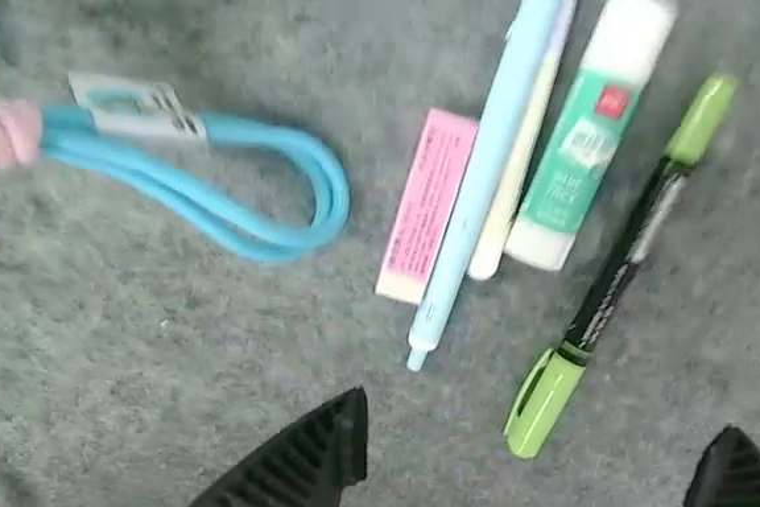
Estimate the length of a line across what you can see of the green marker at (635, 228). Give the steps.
Real size: about 14.1 cm
Opposite edges: (512, 452), (720, 75)
Apparent size = sqrt((720 - 512)^2 + (452 - 75)^2) = 431 px
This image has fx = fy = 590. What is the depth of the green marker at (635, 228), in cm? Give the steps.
Distance = focal length * real size / apparent size = 590 * 14.1 / 431 = 19.3 cm
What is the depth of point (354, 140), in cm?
19.2
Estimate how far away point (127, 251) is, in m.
0.201
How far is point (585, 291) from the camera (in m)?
0.209
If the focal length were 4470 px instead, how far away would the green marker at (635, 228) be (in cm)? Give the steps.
Distance = focal length * real size / apparent size = 4470 * 14.1 / 431 = 146.2 cm
